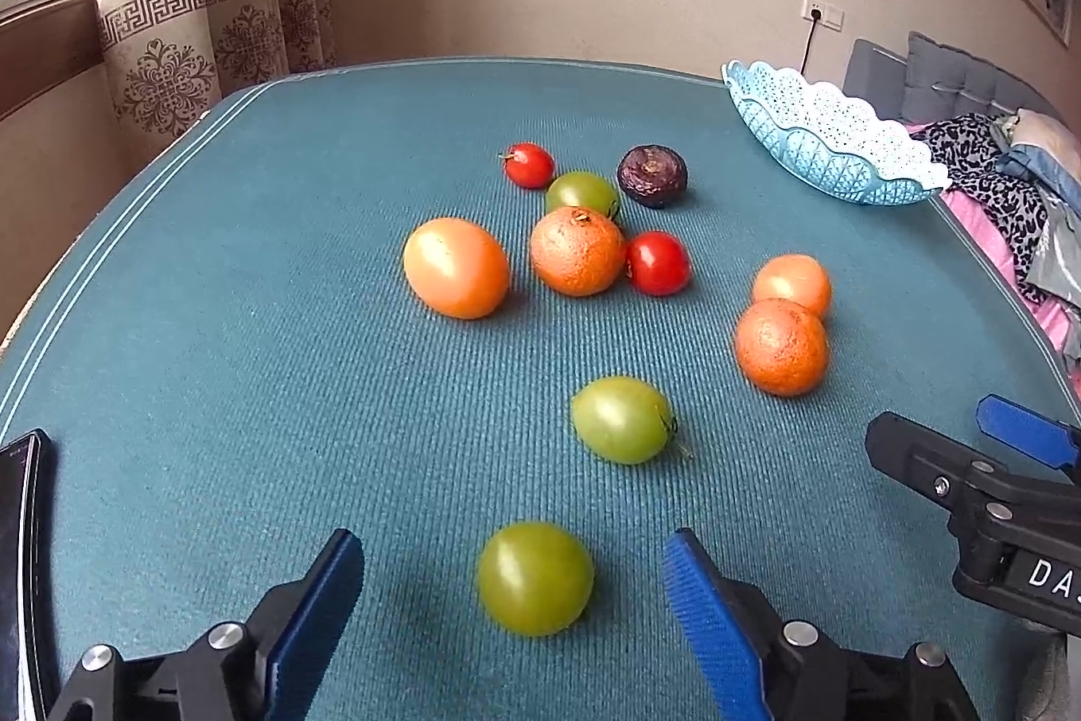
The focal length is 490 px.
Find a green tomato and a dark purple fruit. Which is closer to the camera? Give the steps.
Green tomato: at (535, 578), depth ≈ 11.1 cm
Dark purple fruit: at (652, 176), depth ≈ 24.4 cm
Depths: 11.1 < 24.4
Closer to the camera: green tomato
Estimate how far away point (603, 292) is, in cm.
20.7
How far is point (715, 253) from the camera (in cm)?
23.2
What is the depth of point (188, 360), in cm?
17.5
